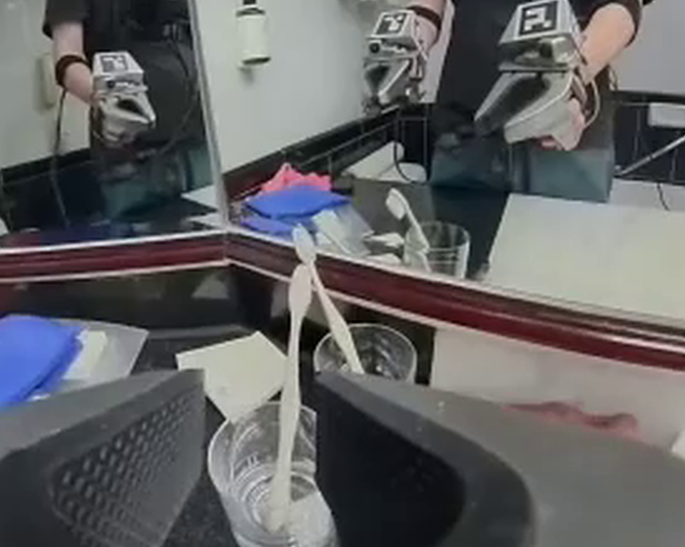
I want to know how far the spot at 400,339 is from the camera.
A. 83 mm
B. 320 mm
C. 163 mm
B
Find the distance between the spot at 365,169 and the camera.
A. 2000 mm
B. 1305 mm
B
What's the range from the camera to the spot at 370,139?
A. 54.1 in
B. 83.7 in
A
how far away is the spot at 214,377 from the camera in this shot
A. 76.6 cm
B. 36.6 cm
B
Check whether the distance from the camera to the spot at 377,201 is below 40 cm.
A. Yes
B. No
B
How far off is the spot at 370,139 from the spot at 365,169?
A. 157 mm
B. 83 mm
A
